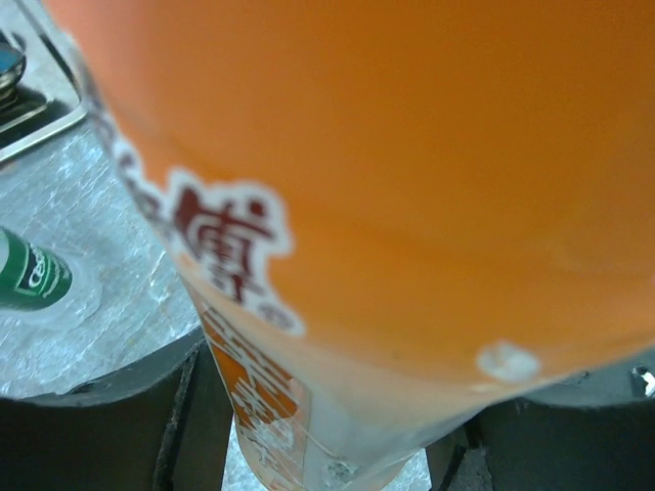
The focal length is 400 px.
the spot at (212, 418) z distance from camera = 3.9 in
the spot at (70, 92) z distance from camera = 15.1 in
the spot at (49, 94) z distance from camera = 15.0 in
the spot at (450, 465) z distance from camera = 3.7 in
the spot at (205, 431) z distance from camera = 3.7 in
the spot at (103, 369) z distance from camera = 12.2 in
